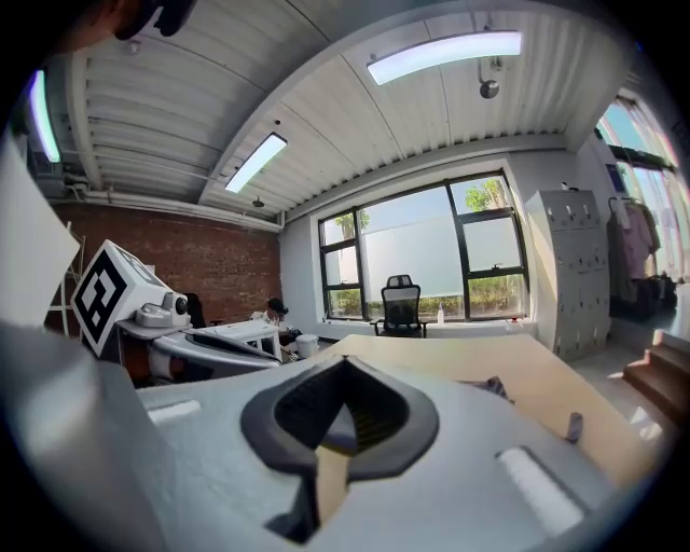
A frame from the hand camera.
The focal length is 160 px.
| the spot at (449,162) z-depth (meters) | 1.81 |
| the spot at (413,307) z-depth (meters) | 1.92 |
| the spot at (327,267) z-depth (meters) | 3.40 |
| the spot at (429,291) z-depth (meters) | 2.35 |
| the spot at (453,248) z-depth (meters) | 2.13 |
| the spot at (224,161) z-depth (meters) | 1.43 |
| the spot at (236,317) z distance from camera (meters) | 2.78 |
| 3D dist the spot at (236,317) to the spot at (327,267) (meters) | 2.10 |
